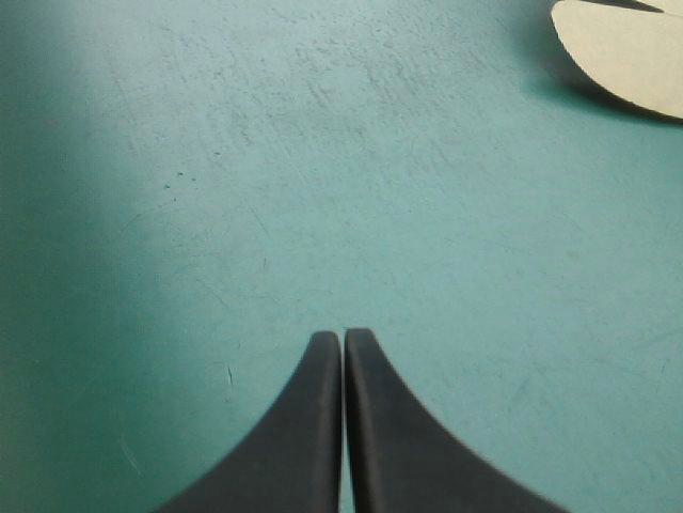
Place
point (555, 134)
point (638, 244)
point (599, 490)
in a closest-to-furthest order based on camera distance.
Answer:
point (599, 490)
point (638, 244)
point (555, 134)

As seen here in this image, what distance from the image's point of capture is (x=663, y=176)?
0.37m

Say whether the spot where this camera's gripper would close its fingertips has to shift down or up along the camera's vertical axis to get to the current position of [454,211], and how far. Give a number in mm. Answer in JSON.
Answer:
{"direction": "up", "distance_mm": 44}

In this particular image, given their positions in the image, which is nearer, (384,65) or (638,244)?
(638,244)

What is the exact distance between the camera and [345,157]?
36.9 centimetres

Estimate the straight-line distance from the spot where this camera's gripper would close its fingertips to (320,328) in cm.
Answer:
16.7

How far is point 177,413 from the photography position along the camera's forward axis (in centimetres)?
25.5

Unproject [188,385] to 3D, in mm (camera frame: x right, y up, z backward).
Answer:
(-74, -77, -264)

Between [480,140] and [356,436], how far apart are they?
0.33 metres

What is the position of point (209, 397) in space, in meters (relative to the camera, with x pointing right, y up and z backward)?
(-0.063, -0.082, -0.260)

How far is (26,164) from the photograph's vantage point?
35.3cm

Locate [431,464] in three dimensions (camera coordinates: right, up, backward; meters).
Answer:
(0.012, -0.030, -0.068)

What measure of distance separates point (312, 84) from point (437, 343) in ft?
0.77

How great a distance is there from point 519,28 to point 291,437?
0.49 meters

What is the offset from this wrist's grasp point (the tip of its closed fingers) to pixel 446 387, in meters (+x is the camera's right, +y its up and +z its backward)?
(0.054, -0.048, -0.148)

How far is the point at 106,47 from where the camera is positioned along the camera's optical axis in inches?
17.29

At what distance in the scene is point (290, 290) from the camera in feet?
0.98

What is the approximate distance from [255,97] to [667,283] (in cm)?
30.4

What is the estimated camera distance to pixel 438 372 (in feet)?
0.89

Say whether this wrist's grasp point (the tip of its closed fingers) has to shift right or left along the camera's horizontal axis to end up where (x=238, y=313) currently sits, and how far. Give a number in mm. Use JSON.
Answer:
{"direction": "left", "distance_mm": 56}

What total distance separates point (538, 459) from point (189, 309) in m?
0.19

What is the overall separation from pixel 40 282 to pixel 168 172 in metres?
0.10

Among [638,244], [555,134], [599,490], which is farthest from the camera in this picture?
[555,134]

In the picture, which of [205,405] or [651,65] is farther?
[651,65]

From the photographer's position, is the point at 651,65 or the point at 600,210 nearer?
the point at 600,210

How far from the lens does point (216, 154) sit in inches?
14.43

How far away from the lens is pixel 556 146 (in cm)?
38.6
